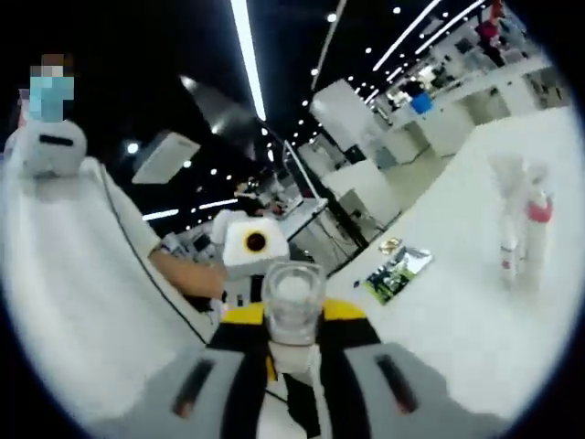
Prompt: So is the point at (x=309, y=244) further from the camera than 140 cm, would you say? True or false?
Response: True.

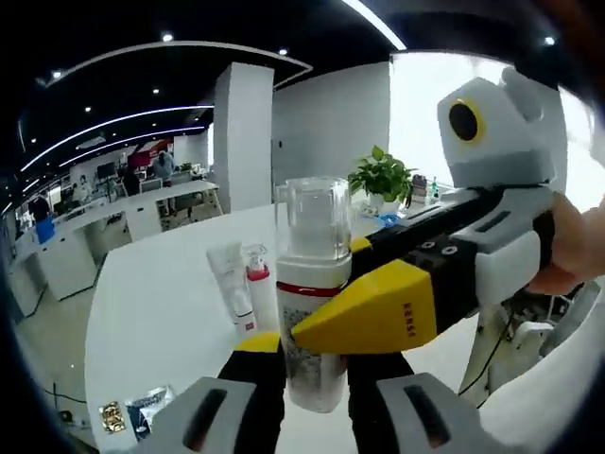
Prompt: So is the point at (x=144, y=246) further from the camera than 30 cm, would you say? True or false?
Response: True.

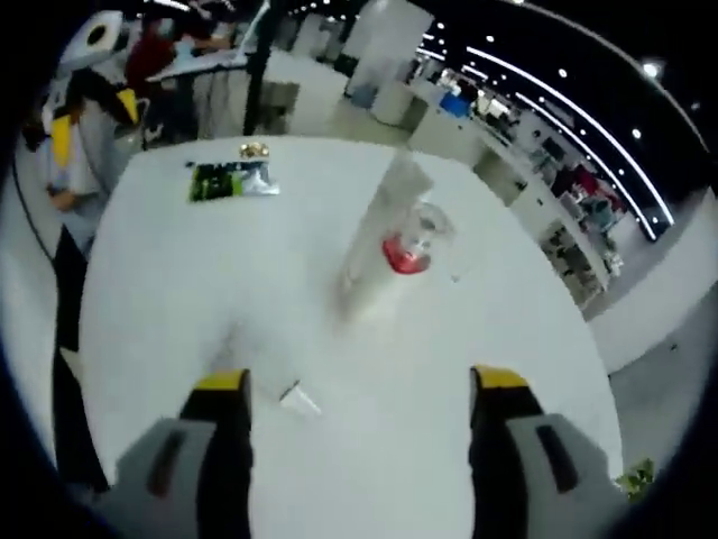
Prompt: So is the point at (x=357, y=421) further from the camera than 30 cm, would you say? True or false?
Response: False.

